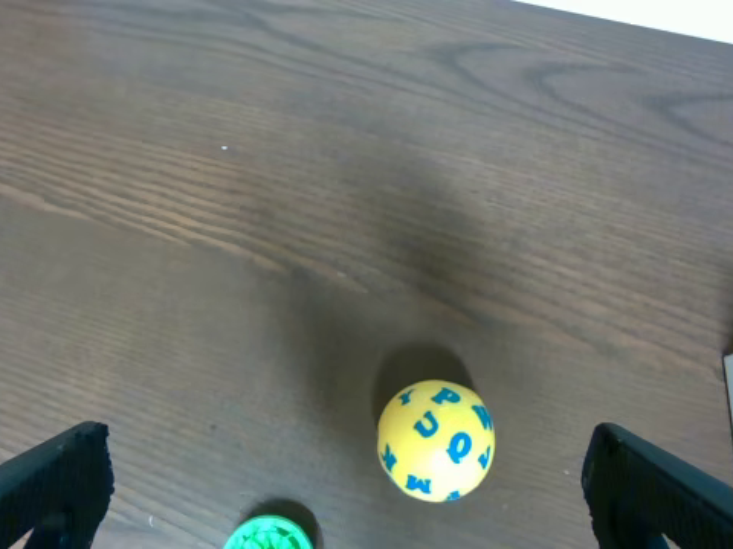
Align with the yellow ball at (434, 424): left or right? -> right
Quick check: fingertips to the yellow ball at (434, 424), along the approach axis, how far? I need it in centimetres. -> 12.4
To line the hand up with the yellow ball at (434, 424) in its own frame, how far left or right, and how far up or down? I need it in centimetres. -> right 4.9, down 10.9
